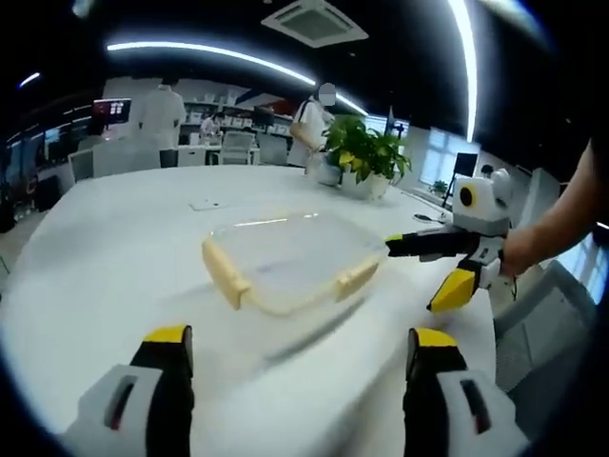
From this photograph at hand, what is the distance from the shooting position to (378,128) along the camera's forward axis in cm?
488.4

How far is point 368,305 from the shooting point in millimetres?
223

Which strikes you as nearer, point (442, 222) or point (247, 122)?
point (442, 222)

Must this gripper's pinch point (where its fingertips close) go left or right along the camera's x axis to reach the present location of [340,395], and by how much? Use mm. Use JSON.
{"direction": "right", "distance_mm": 33}

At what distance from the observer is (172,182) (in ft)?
1.774

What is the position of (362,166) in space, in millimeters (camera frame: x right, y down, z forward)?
(221, -257, 680)

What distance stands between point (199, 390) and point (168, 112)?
2.485 meters

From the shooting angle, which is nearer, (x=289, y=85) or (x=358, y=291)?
(x=358, y=291)

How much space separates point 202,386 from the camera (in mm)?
101

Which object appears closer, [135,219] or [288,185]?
[135,219]

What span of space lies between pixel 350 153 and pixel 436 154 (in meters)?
5.362

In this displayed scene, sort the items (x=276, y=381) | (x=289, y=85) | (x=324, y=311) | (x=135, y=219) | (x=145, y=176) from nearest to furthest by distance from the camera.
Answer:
(x=276, y=381)
(x=324, y=311)
(x=135, y=219)
(x=145, y=176)
(x=289, y=85)

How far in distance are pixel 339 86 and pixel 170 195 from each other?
5218mm

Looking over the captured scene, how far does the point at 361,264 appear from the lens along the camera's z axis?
6.29 inches

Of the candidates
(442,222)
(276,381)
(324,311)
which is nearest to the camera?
(276,381)

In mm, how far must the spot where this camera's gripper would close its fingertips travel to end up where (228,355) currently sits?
71

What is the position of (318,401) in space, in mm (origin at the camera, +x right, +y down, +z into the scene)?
(13, 122, 112)

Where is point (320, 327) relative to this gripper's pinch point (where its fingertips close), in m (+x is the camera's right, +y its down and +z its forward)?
(0.021, 0.038, 0.058)

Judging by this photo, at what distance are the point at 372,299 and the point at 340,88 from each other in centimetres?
547.1

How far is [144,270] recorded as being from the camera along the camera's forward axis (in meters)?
0.187

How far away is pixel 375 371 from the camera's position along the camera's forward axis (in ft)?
0.459

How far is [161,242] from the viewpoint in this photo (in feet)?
0.811

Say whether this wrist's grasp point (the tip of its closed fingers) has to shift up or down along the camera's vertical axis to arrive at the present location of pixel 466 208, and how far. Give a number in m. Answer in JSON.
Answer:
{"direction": "up", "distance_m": 0.084}

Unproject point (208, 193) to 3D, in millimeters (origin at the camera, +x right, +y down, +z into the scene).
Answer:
(-244, -113, 483)

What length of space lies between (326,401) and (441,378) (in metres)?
0.101

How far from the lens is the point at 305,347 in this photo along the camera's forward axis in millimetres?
157

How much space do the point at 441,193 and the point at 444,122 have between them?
2340mm
